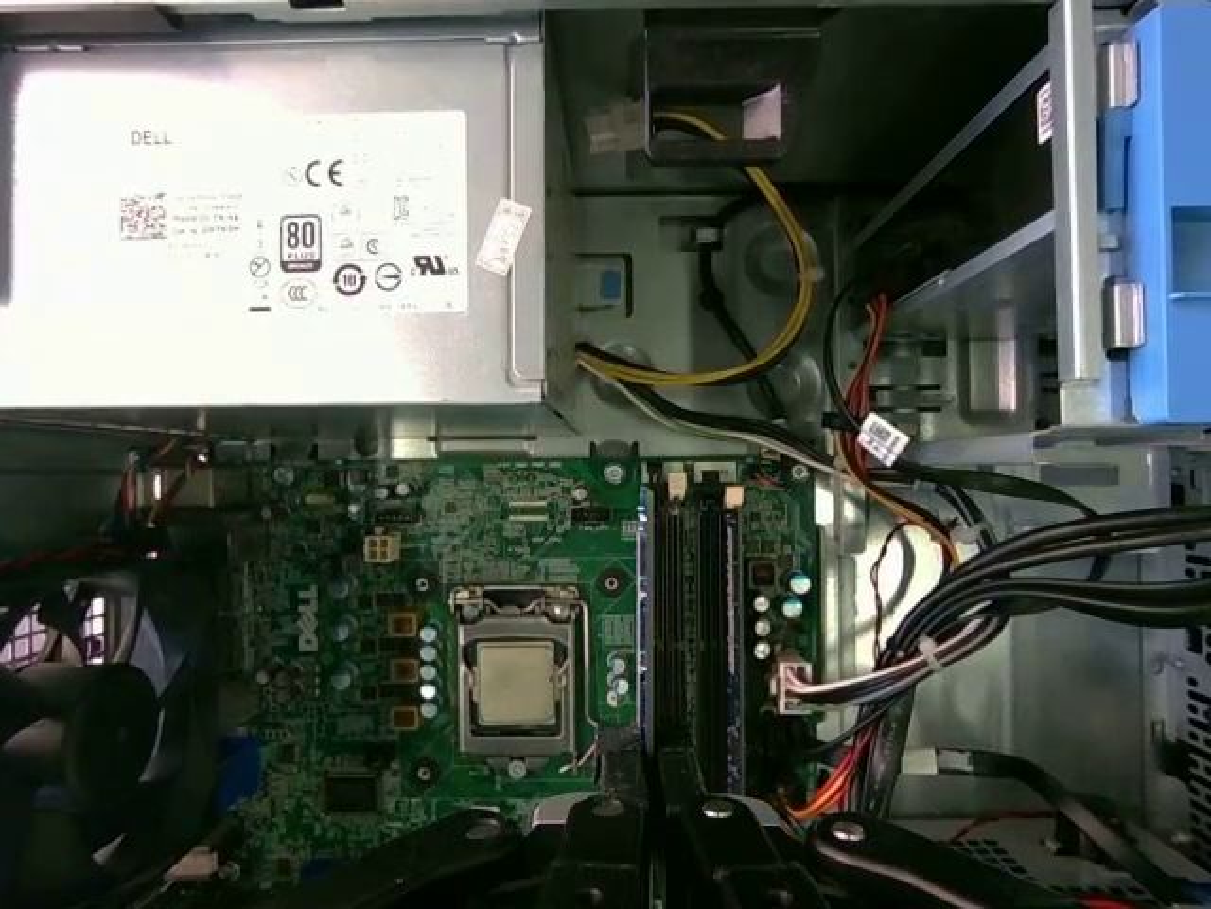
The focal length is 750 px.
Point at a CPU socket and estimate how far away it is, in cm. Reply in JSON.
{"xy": [515, 629], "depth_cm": 29.1}
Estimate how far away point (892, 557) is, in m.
0.307
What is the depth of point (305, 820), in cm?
29.5
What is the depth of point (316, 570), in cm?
29.7
